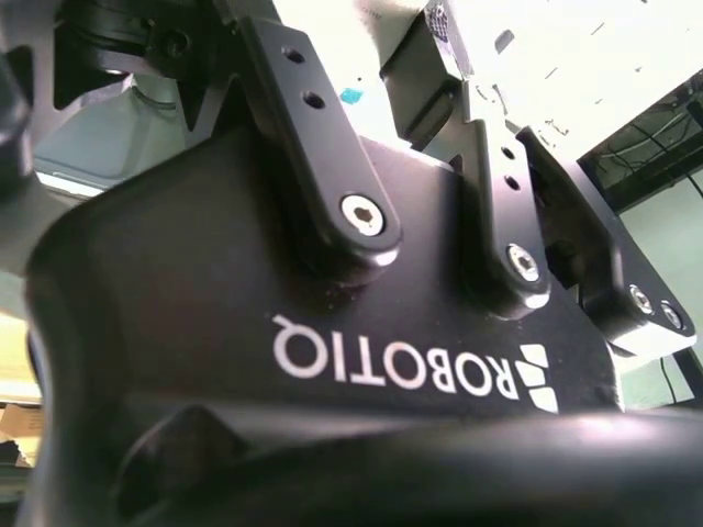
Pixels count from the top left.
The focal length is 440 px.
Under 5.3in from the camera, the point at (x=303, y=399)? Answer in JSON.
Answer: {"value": true}
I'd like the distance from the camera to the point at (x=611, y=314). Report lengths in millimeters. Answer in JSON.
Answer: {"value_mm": 108}
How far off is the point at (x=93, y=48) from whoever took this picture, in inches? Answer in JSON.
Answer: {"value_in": 4.3}
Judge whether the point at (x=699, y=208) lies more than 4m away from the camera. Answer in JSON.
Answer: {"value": false}
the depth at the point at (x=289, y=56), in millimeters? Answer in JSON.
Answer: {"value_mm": 95}
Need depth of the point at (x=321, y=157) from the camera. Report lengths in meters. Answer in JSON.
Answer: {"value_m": 0.078}
